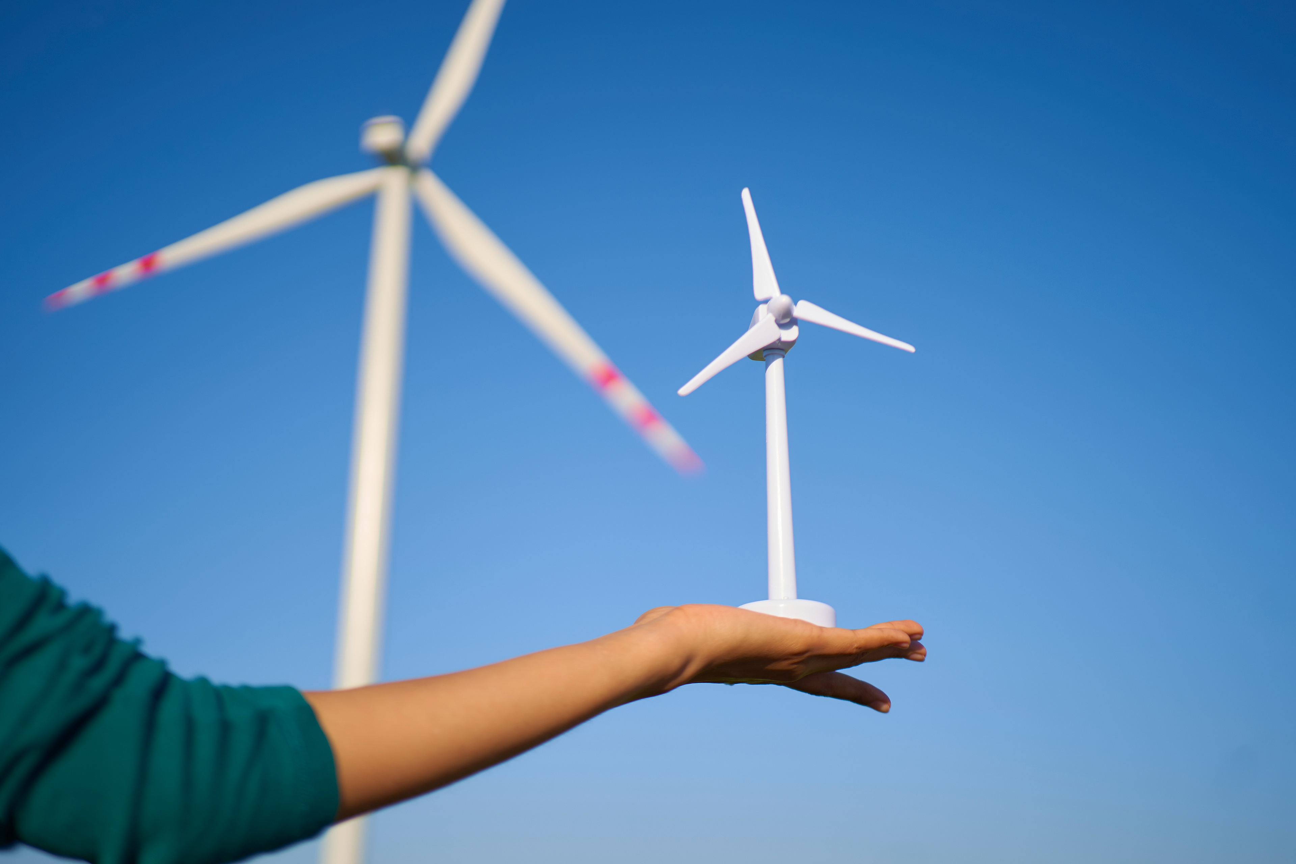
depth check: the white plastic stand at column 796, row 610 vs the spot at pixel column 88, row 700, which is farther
The white plastic stand at column 796, row 610
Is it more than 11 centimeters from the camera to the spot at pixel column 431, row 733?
Yes
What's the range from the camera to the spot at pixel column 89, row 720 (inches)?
7.0 inches
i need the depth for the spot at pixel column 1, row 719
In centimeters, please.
17.4 centimeters
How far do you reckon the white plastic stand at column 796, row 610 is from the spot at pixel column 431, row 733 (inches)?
22.5 inches
